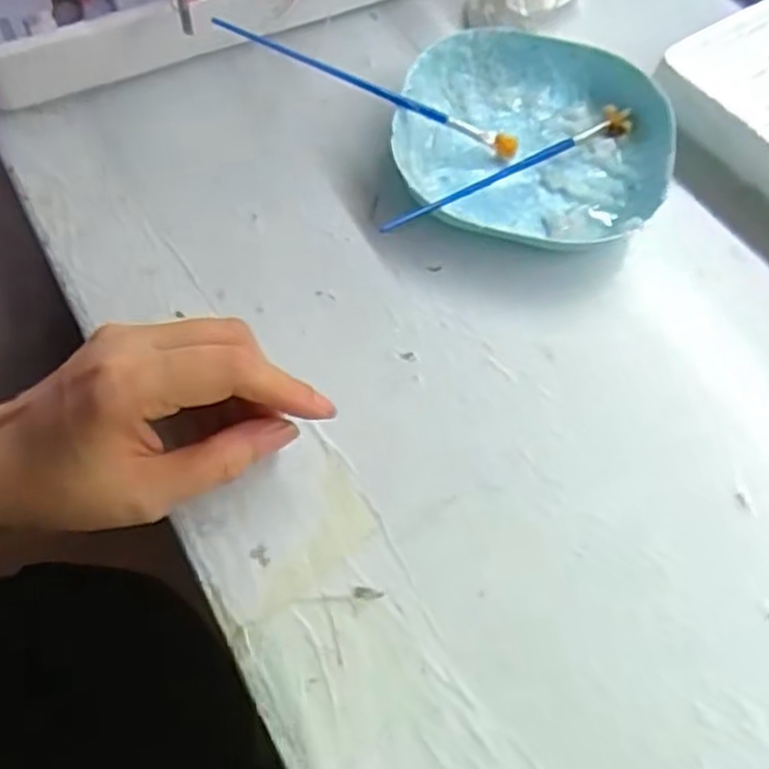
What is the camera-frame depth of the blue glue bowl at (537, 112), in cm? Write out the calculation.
Opposite edges: (390, 139), (676, 139)
Physical span across the view ≈ 14.7 cm
Apparent span = 676 − 390 = 286 px
Focal length ≈ 760 px
Distance = focal length × physical span ÷ apparent span = 760 × 14.7 ÷ 286 = 39.1 cm
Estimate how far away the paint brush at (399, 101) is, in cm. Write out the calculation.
Opposite edges: (213, 16), (514, 156)
Physical span across the view ≈ 16.6 cm
Apparent span = √((514 − 213)² + (156 − 16)²) = 332 px
Distance = focal length × physical span ÷ apparent span = 760 × 16.6 ÷ 332 = 38.0 cm
